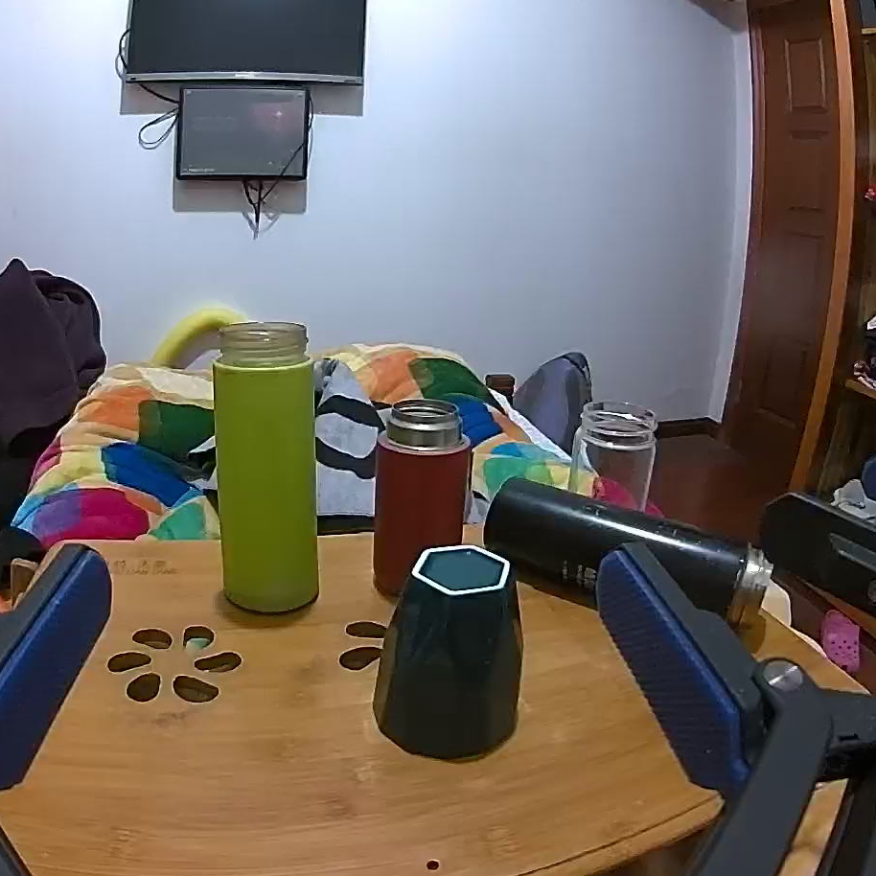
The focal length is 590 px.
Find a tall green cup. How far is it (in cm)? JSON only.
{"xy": [262, 379], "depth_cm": 33.2}
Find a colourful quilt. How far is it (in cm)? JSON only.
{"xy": [118, 470], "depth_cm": 77.2}
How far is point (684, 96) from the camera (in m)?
1.990
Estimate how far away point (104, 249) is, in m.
1.736
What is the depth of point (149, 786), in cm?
21.1
